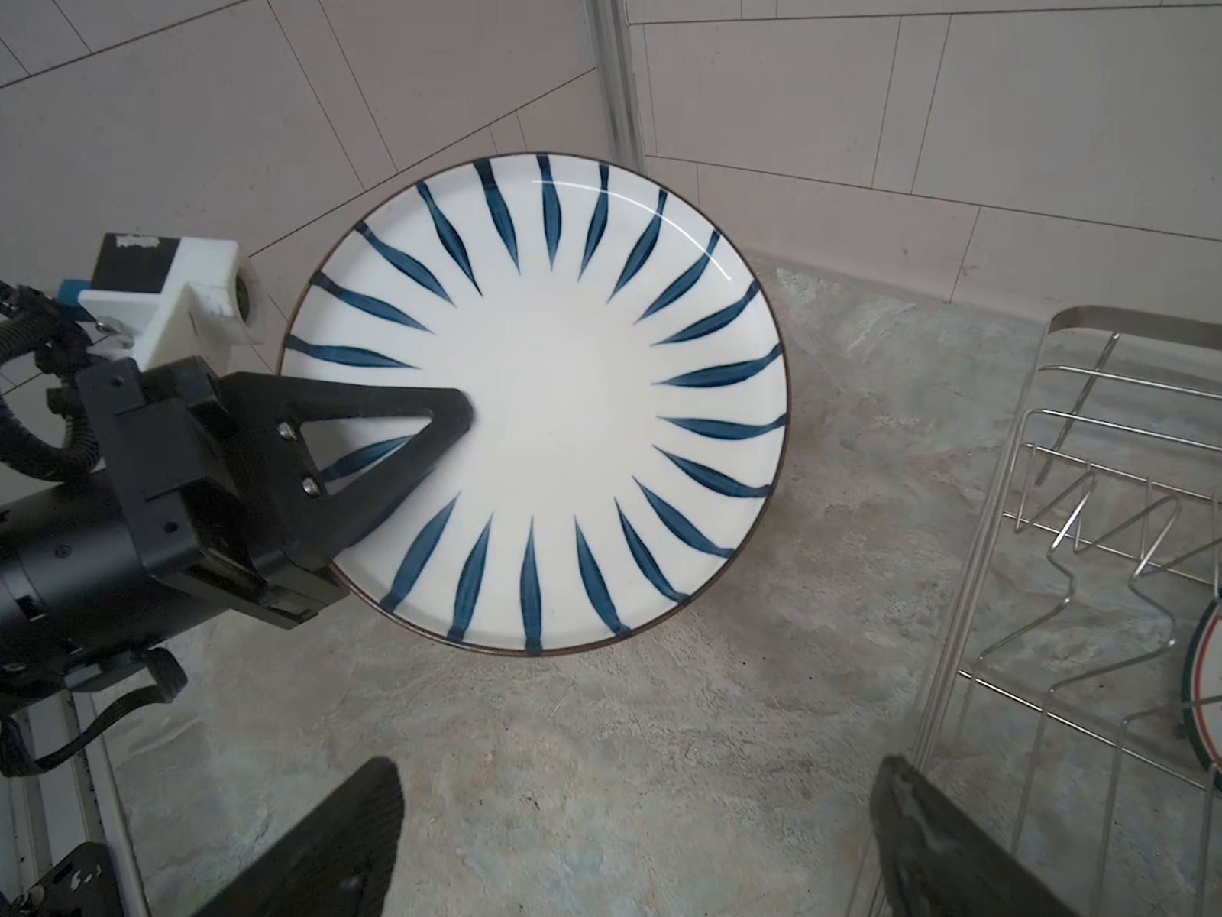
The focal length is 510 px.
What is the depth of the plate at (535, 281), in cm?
20.7
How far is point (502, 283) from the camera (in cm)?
22.7
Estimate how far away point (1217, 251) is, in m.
0.370
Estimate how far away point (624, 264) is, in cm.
23.3
